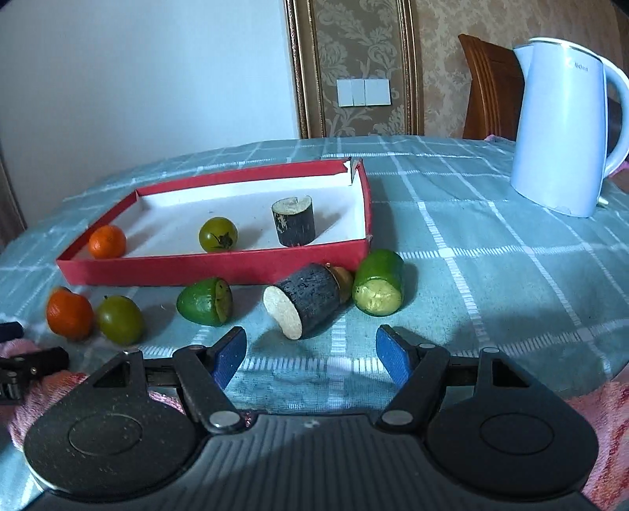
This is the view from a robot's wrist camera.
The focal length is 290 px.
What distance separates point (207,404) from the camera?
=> 0.060m.
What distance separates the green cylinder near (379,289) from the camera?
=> 0.170m.
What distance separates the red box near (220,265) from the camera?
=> 0.204m.
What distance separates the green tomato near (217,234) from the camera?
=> 0.239m.
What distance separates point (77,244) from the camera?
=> 0.257m.
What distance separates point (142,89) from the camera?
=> 0.722m.
